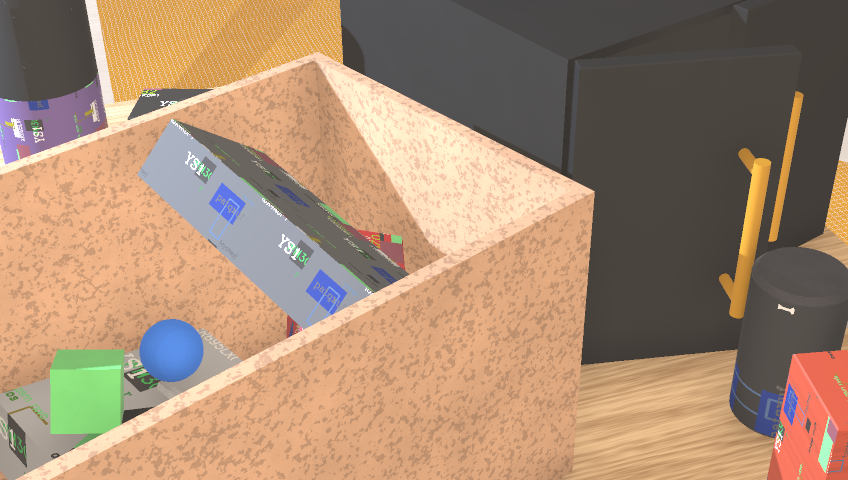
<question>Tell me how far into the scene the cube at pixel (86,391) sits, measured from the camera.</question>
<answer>About 0.669 m</answer>
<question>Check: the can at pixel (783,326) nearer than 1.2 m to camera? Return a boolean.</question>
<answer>True</answer>
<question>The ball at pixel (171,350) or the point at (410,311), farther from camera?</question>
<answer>The ball at pixel (171,350)</answer>
